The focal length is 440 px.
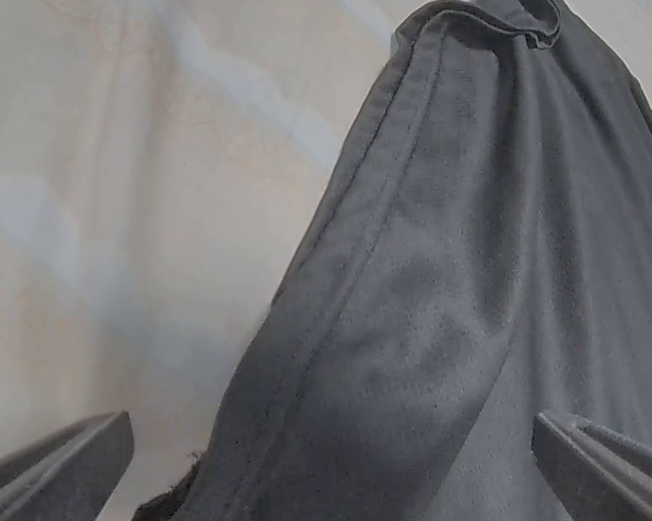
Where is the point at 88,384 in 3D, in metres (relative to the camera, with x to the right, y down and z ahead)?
(-0.054, 0.029, 0.092)

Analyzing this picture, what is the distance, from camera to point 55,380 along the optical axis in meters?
0.089

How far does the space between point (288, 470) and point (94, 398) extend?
0.160ft

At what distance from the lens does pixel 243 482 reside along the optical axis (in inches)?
3.79

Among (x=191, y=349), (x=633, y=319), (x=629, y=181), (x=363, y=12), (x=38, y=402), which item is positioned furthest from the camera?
(x=629, y=181)

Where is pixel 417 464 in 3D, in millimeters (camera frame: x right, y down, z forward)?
(26, 59, 121)

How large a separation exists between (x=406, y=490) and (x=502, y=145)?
14.5cm

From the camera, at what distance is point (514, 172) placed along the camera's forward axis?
174mm

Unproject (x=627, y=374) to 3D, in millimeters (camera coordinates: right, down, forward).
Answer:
(161, 65, 207)

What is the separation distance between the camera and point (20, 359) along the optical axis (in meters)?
0.085

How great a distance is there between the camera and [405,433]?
0.120m

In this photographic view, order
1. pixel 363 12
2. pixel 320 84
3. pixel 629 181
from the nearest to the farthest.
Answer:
pixel 320 84
pixel 363 12
pixel 629 181

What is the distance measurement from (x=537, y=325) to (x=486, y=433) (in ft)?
0.181

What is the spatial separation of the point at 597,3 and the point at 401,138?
41.2 centimetres

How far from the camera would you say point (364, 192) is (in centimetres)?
13.9

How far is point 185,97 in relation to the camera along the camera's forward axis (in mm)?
118

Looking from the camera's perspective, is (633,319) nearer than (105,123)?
No

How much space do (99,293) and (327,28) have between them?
12.6 centimetres

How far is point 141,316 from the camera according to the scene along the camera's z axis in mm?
101

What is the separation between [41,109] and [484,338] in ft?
0.473

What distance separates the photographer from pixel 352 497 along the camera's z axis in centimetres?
11.0

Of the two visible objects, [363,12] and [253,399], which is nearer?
[253,399]

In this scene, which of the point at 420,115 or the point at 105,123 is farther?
the point at 420,115
